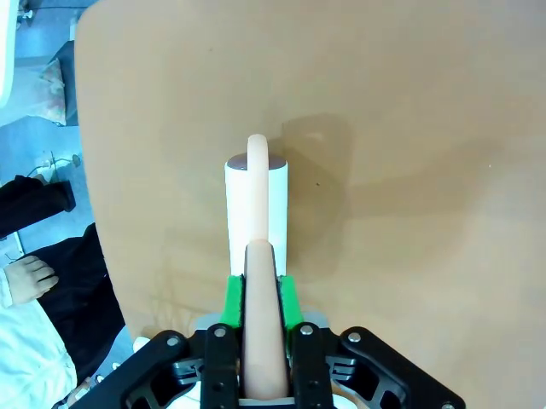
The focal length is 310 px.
shallower of the spot at (166, 29) and the spot at (214, 329) - the spot at (214, 329)
shallower of the spot at (122, 54) and the spot at (25, 100) - the spot at (122, 54)
shallower of the spot at (242, 311) and the spot at (454, 177) - the spot at (242, 311)
distance the spot at (454, 177) to the spot at (214, 329) - 0.20 meters
camera range to the spot at (88, 273) - 0.68 meters
